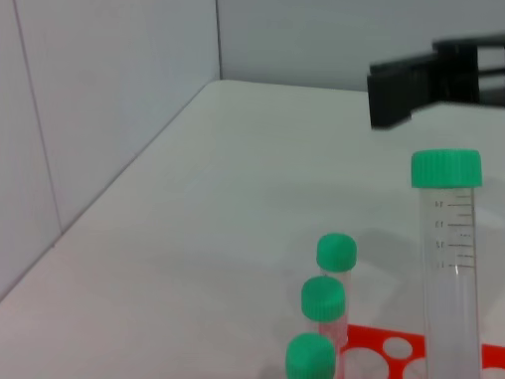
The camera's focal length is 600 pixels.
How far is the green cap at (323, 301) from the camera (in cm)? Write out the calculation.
Real size: about 2.1 cm
Endpoints: (323, 277), (323, 321)
Apparent size = 321 - 277 = 44 px
Depth = focal length * real size / apparent size = 600 * 2.1 / 44 = 28.6 cm
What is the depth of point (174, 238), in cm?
50.2
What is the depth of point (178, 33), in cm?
66.9
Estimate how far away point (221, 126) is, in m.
0.684
